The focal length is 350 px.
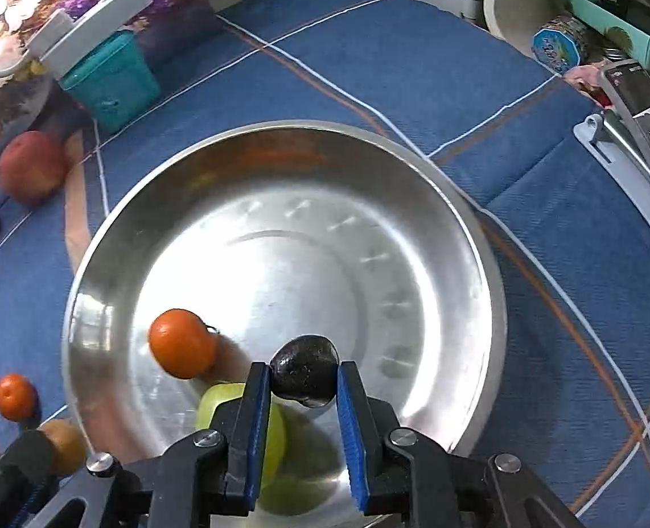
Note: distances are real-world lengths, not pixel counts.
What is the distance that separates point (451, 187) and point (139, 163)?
0.239 m

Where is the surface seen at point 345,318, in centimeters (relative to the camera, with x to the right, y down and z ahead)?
(1.1, 2.8, 17.9)

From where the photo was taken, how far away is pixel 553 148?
204mm

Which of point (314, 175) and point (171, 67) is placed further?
point (171, 67)

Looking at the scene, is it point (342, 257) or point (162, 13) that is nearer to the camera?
point (342, 257)

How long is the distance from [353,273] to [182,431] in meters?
0.128

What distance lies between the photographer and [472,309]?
146 mm

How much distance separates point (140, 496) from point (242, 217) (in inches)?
6.96

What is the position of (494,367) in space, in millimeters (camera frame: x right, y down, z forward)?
(69, 40, 124)

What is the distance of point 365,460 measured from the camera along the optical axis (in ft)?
0.236

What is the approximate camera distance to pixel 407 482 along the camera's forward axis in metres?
0.066

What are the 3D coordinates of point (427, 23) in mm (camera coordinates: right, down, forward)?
(112, -252, 291)

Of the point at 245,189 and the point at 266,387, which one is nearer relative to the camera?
the point at 266,387

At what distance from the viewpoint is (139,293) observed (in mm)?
201

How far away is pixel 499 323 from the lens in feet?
0.432

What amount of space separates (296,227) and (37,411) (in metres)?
0.239

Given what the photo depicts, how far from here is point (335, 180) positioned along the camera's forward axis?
0.204m

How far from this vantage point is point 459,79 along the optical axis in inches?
9.62

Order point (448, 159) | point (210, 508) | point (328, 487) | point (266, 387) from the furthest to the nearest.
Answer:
point (448, 159) > point (328, 487) > point (266, 387) > point (210, 508)

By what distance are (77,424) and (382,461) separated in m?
0.166

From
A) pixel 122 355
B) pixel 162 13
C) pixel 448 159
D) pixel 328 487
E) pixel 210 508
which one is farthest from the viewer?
pixel 162 13

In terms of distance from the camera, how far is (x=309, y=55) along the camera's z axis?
0.284m

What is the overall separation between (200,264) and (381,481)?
0.172 meters
